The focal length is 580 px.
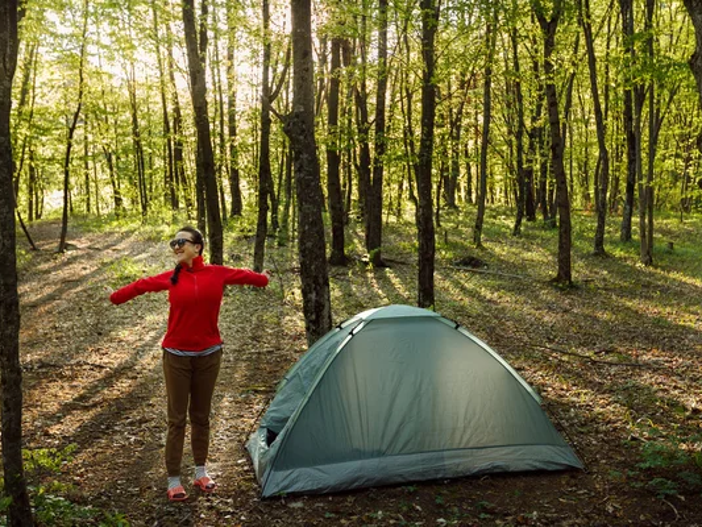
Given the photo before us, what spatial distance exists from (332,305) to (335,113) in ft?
22.6

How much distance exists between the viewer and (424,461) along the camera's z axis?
19.3 feet

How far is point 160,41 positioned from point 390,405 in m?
11.5

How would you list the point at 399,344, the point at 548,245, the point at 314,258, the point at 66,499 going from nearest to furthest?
the point at 66,499, the point at 399,344, the point at 314,258, the point at 548,245

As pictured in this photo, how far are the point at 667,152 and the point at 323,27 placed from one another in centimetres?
1999

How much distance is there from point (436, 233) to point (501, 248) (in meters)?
3.46

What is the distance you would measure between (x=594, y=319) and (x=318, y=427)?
29.0 feet

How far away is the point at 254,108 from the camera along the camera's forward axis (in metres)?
18.1

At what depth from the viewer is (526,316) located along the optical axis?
13069 mm

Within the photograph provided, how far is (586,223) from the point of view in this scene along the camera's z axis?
27.8 metres

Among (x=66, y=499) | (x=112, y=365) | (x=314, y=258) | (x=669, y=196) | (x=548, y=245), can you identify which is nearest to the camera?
(x=66, y=499)

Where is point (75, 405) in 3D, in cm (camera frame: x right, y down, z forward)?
(-390, 201, 820)

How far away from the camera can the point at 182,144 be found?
35796 millimetres

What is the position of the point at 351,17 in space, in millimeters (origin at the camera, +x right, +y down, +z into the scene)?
(-2, -6036, 14330)

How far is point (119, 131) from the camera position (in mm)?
35171

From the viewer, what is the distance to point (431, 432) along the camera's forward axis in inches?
237

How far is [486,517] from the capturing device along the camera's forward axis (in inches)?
203

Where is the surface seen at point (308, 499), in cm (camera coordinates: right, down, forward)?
(-40, 226, 556)

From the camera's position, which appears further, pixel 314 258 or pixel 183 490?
pixel 314 258

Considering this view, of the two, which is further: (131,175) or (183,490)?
(131,175)

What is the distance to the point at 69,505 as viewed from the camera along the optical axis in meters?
5.13

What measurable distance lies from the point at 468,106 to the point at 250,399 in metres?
20.5

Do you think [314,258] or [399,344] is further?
[314,258]
